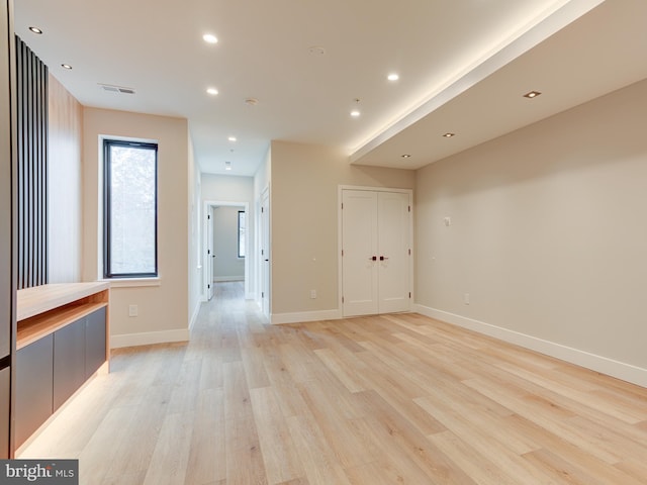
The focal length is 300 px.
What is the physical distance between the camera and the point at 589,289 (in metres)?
2.98

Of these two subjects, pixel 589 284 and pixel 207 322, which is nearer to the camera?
pixel 589 284

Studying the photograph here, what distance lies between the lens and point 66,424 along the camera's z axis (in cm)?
209

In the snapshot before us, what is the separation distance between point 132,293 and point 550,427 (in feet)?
14.3

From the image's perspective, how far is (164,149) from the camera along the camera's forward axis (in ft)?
12.8

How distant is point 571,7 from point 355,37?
4.63 ft

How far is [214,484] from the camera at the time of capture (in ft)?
5.06

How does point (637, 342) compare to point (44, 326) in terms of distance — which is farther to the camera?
point (637, 342)

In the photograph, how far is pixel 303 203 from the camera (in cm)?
493

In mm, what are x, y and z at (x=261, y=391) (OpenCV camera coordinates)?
(-531, 1274, 2555)

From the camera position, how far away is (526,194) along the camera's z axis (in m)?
3.61

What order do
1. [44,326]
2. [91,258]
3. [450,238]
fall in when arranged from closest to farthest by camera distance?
[44,326], [91,258], [450,238]

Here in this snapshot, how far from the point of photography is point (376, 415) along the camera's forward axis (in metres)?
2.17

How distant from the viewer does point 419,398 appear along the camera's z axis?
241cm

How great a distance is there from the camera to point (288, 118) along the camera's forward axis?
3.95 metres

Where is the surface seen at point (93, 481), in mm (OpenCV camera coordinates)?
(-1201, 1249, 1562)

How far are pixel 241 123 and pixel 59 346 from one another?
3.20 m

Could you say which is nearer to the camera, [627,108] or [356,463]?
[356,463]

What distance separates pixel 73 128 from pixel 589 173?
18.2 feet

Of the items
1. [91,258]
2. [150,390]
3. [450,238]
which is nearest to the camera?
[150,390]

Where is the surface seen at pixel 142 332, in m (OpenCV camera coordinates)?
(-2.31, 1.15, 3.80)

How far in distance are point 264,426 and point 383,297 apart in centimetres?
371

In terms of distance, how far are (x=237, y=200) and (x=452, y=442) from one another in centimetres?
632
